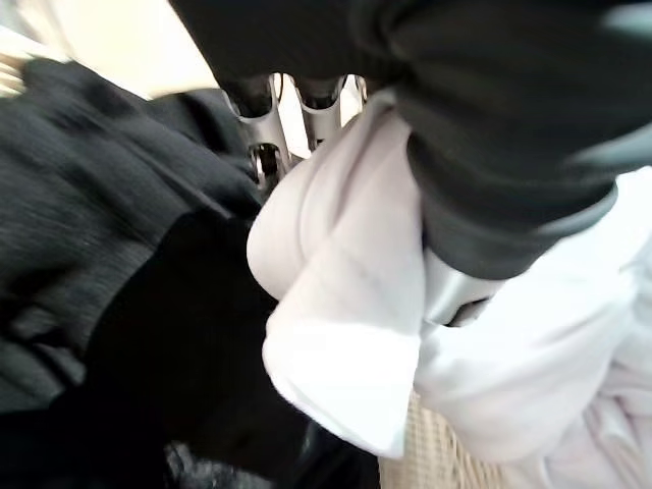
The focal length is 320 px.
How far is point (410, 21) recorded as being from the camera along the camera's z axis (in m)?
0.050

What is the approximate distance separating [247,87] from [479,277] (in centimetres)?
8.9

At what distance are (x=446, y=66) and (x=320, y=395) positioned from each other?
76 millimetres

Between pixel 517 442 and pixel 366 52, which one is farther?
pixel 517 442

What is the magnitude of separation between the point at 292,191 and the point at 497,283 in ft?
0.204

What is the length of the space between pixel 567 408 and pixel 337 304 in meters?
0.116

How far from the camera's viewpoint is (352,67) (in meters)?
0.069

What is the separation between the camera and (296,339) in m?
0.081

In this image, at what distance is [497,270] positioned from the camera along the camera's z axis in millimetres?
76

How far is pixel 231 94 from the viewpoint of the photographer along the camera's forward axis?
104 mm

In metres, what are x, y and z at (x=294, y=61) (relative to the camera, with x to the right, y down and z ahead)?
(-0.009, -0.046, 0.072)

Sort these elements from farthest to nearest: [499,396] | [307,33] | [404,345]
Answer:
[499,396] > [404,345] > [307,33]

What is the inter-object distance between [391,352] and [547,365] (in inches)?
2.78

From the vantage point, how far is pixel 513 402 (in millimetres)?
119

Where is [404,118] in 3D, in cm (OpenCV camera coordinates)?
(1.5, -3.0, 6.6)

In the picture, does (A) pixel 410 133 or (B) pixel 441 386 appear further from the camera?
(B) pixel 441 386

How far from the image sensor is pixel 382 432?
8.6 cm

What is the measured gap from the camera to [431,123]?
0.060 m

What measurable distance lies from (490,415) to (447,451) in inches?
4.88

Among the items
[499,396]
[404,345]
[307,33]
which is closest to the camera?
[307,33]

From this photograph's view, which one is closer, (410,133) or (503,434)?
(410,133)

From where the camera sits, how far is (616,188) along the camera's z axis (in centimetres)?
6.0

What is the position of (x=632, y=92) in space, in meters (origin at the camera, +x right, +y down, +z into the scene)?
(0.041, -0.023, 0.043)
